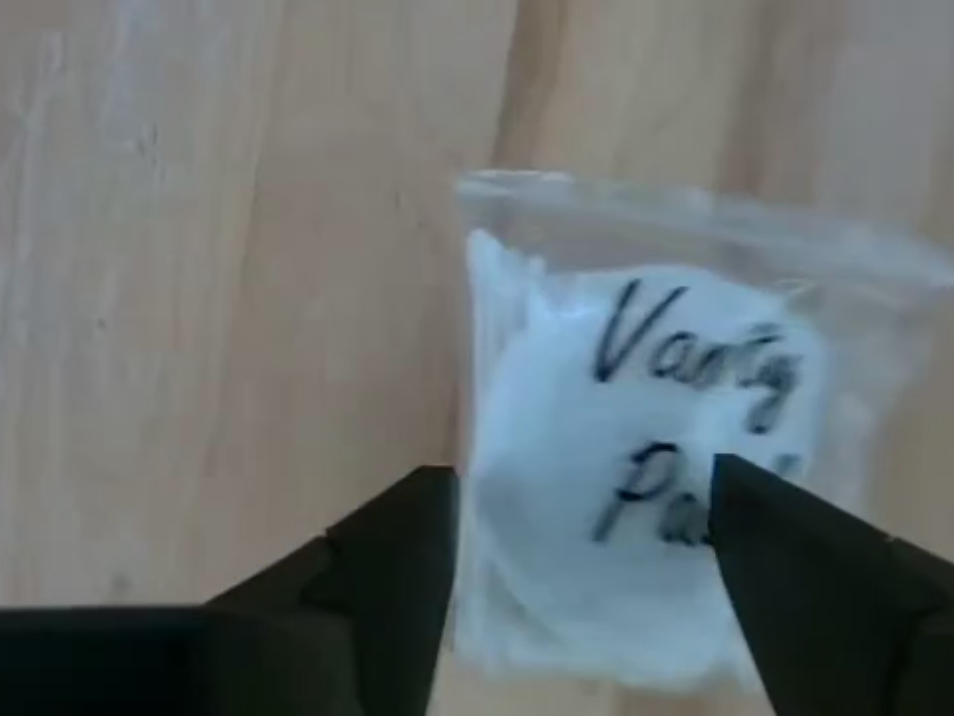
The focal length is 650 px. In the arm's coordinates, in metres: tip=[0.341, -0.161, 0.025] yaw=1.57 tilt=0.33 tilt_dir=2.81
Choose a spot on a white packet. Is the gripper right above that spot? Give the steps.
White packet: pixel (678, 478)
Where the gripper would land: (560, 454)
Gap right in the image ≈ 0.023 m
Gap up in the image ≈ -0.004 m
Image right, in the arm's axes = (cos(yaw), sin(yaw)) = (cos(1.57), sin(1.57)) = (0.001, 1.000)
Image up, in the arm's axes = (-sin(yaw), cos(yaw)) = (-1.000, 0.001)
Move = gap right * image right + gap up * image up = 0.023 * (0.001, 1.000) + (-0.004) * (-1.000, 0.001) = (0.004, 0.023) m
Goal = tip + move = (0.341, -0.161) + (0.004, 0.023) = (0.345, -0.138) m
Distance to move = sqrt(0.004^2 + 0.023^2) = 0.023 m
Lined up (within 0.02 m)? 0.023 >= 0.02, so no
